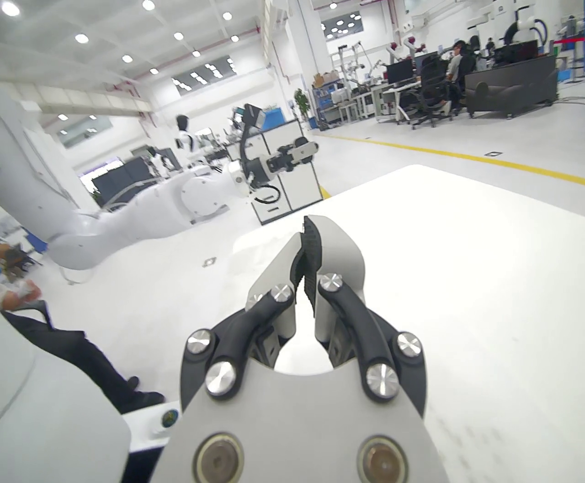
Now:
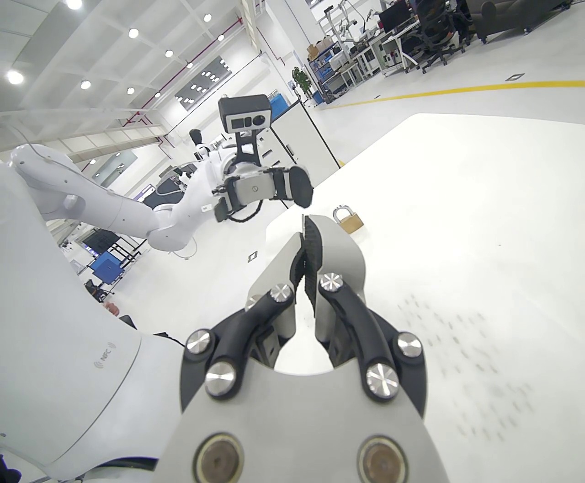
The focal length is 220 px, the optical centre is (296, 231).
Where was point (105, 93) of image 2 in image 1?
[100, 53]
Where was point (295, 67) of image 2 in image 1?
[298, 89]
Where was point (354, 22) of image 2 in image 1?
[362, 66]
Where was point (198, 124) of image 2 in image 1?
[188, 111]
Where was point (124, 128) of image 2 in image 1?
[108, 93]
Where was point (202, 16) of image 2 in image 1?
[221, 12]
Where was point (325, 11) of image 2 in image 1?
[339, 48]
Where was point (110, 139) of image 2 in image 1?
[89, 100]
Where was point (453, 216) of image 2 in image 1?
[464, 290]
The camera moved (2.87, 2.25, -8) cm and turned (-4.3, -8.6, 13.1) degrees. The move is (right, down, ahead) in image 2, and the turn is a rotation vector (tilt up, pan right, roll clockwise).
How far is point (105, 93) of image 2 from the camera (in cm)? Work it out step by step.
In image 1: (100, 53)
Lens distortion: too large to triangulate
Depth by eye ≈ 441.3 cm
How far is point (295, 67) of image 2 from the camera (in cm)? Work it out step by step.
In image 1: (298, 89)
Lens distortion: small
With the camera's turn undone = (298, 89) rotated by (4.3, 8.6, -13.1) degrees = (296, 64)
Shift in y = 64 - 67 = -3 px, too small to triangulate
Depth by eye ≈ 586.2 cm
